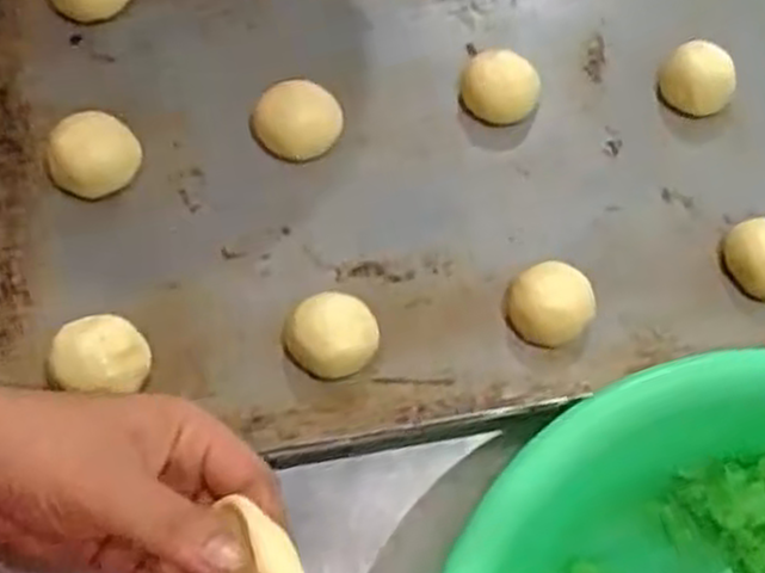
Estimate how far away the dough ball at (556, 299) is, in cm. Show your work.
Endpoints: (504, 305), (596, 305)
Real size ≈ 5.3 cm
Size in pixels = 596 − 504 = 92 px
Focal length ≈ 930 px
Depth = focal length × real size ÷ size in pixels = 930 × 5.3 ÷ 92 = 53.6 cm
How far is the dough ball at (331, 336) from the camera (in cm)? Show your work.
Endpoints: (282, 336), (380, 336)
Real size ≈ 5.5 cm
Size in pixels = 380 − 282 = 98 px
Depth = focal length × real size ÷ size in pixels = 930 × 5.5 ÷ 98 = 52.2 cm
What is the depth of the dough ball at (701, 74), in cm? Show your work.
Endpoints: (698, 39), (698, 120)
Real size ≈ 5.1 cm
Size in pixels = 120 − 39 = 81 px
Depth = focal length × real size ÷ size in pixels = 930 × 5.1 ÷ 81 = 58.6 cm
